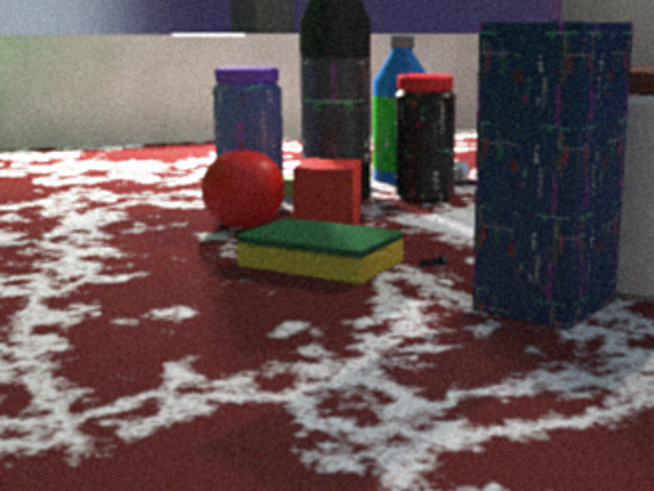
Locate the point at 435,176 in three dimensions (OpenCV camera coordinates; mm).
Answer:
(113, -72, 886)

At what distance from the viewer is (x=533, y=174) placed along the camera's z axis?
51.0cm

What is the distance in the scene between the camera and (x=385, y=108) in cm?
99.1

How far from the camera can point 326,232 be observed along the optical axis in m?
0.667

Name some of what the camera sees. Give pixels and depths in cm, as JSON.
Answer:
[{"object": "cube", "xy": [327, 190], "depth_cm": 78.4}, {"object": "box", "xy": [549, 168], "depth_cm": 50.2}, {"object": "jar", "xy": [425, 138], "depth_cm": 87.5}]

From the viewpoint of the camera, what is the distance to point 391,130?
99.3 centimetres

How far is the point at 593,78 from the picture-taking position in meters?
0.491

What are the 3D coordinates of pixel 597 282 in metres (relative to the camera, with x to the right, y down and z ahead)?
(0.173, 0.024, 0.540)

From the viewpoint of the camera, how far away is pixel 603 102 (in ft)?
1.662

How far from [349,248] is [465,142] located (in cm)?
79.9

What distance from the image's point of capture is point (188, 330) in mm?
533

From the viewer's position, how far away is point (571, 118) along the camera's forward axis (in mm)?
487

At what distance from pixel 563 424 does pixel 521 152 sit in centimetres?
18.2
